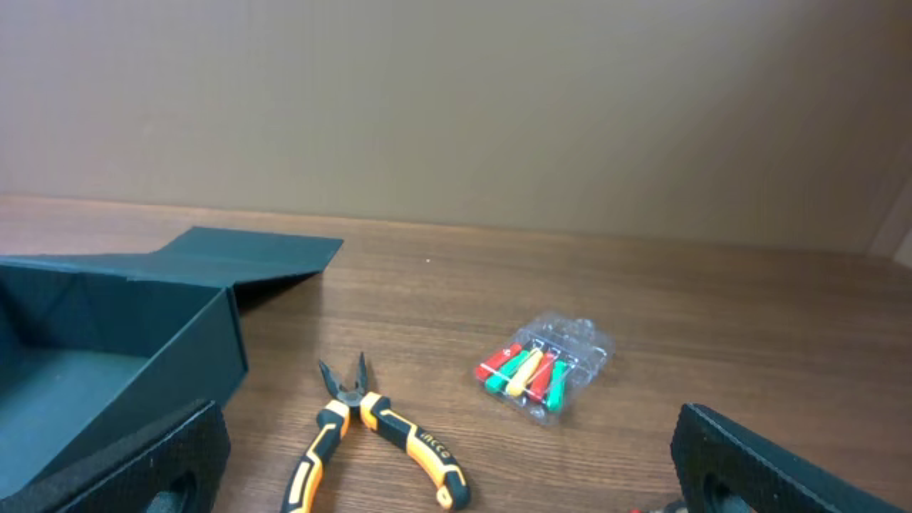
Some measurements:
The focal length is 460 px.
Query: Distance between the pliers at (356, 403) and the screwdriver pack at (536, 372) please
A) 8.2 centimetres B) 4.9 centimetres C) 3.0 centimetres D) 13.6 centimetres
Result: D) 13.6 centimetres
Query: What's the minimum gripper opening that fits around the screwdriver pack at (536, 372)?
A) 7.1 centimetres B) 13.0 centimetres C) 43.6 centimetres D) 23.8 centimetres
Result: A) 7.1 centimetres
